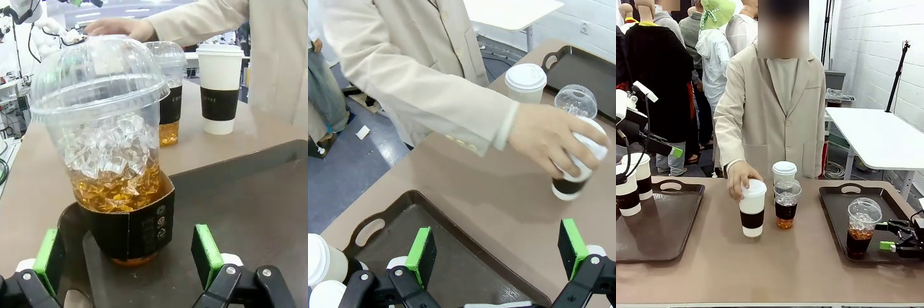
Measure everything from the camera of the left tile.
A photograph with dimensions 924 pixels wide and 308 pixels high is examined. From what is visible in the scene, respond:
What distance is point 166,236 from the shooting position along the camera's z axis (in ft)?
0.60

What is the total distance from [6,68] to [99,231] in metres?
2.56

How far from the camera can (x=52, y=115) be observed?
0.11m

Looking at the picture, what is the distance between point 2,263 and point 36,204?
0.339ft

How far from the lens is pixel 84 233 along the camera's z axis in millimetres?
227

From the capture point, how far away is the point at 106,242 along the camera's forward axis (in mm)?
170

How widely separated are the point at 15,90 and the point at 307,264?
109.00 inches

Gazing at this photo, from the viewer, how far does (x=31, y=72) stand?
2279mm

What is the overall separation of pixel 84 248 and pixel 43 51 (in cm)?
249.4

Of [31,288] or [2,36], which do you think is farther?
[2,36]

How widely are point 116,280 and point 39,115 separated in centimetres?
15.0

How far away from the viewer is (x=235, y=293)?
0.08 m

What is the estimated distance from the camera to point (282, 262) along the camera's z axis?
0.587ft

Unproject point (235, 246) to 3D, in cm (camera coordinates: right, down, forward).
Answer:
(7.9, 8.9, 20.5)

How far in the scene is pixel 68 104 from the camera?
0.375 ft

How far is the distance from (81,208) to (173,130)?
262 mm

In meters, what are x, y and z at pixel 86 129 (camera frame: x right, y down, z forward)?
(-0.036, -0.013, 0.120)

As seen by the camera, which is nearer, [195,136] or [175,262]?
[175,262]

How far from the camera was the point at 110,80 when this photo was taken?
0.12 metres

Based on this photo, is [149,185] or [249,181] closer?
[149,185]

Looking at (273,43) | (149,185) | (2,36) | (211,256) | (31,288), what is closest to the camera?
(31,288)

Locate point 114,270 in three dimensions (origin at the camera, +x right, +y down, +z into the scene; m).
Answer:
(-0.036, 0.105, 0.190)

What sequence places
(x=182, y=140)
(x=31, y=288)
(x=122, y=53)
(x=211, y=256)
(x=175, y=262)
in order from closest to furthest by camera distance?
(x=31, y=288) < (x=211, y=256) < (x=122, y=53) < (x=175, y=262) < (x=182, y=140)
